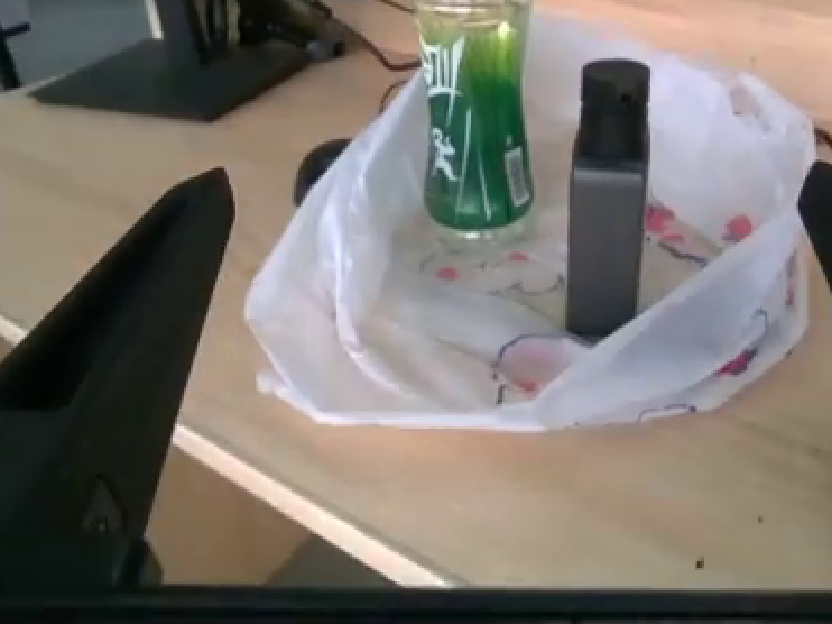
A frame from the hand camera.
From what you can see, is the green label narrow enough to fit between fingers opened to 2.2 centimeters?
no
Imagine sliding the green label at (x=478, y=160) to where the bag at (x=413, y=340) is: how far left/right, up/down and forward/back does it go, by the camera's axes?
left 3.3 centimeters, then down 9.5 centimeters, then back 6.8 centimeters
